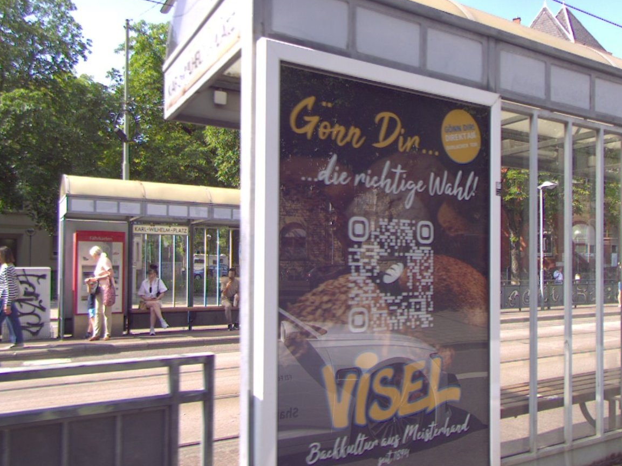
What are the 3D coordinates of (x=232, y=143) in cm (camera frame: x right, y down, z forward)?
(-30, -33, 206)

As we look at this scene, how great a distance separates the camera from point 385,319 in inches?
94.0

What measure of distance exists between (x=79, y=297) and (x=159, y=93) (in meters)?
8.13

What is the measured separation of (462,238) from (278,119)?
1.10 m

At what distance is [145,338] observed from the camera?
30.3 feet

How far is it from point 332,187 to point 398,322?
0.67 m

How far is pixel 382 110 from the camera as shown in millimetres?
2396

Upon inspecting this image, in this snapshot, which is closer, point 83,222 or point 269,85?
point 269,85

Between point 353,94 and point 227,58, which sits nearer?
point 227,58

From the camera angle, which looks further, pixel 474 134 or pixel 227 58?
pixel 474 134

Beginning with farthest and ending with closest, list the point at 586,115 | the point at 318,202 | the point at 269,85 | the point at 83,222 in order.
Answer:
the point at 83,222 → the point at 586,115 → the point at 318,202 → the point at 269,85

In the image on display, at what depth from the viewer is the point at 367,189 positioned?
235 centimetres

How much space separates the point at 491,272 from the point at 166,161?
21990 millimetres

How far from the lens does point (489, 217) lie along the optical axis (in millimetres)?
2594

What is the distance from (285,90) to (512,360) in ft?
22.4

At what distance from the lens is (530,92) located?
2.84 m

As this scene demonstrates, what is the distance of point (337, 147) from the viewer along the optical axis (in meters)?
2.25

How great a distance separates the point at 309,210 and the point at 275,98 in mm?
442

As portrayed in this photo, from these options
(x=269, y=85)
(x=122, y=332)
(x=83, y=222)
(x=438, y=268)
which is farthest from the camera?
(x=83, y=222)

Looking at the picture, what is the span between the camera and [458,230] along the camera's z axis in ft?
8.51

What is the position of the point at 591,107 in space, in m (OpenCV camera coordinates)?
(1.66, -0.71, 3.14)

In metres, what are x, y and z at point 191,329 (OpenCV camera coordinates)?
(-2.22, 1.73, 9.86)

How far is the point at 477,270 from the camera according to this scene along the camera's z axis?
2.59 m
